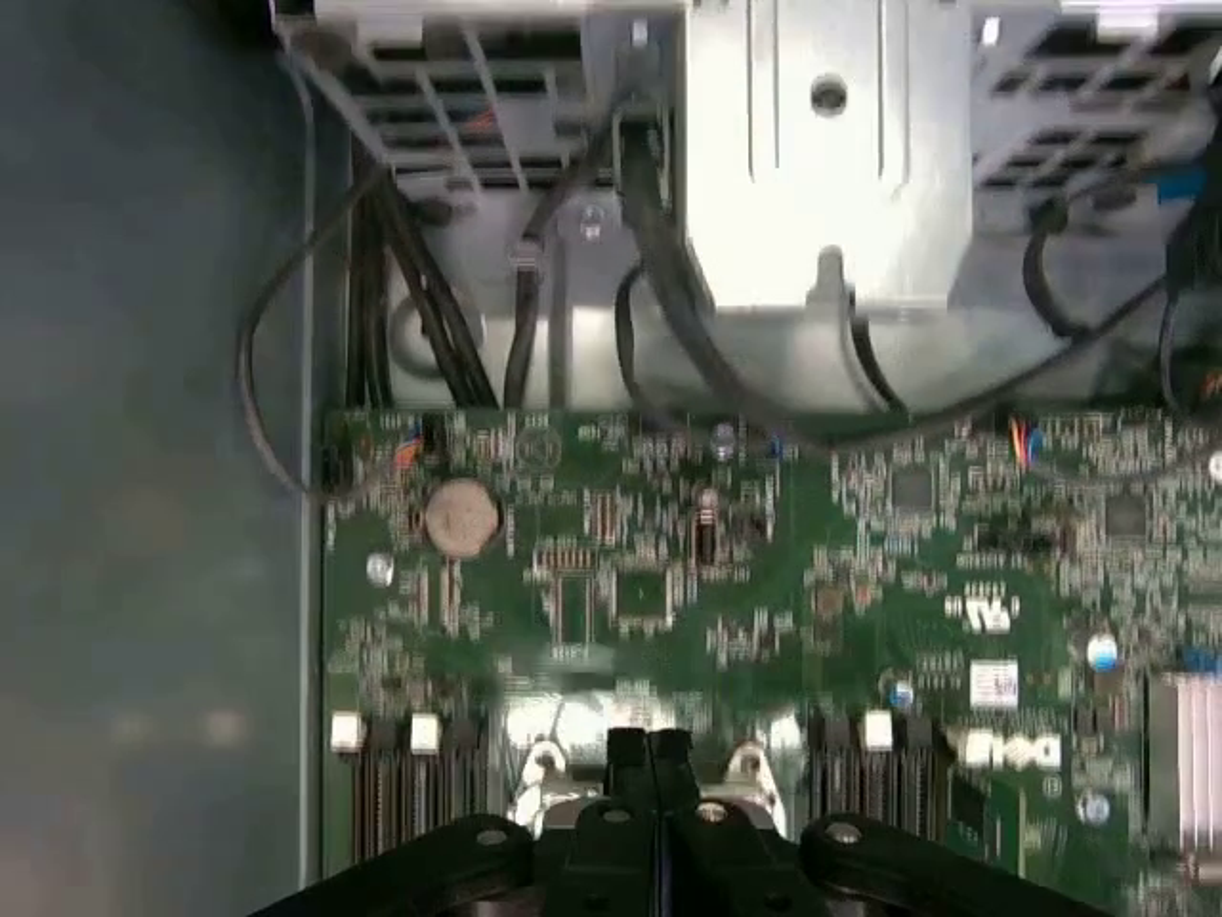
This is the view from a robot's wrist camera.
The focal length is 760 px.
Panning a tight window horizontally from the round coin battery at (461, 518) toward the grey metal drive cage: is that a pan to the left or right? right
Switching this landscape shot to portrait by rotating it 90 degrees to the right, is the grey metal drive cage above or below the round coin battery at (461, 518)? below
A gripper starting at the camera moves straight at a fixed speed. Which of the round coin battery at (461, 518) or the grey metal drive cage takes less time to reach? the grey metal drive cage
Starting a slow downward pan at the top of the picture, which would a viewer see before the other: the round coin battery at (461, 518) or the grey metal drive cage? the grey metal drive cage
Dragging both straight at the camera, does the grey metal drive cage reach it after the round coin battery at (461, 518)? no
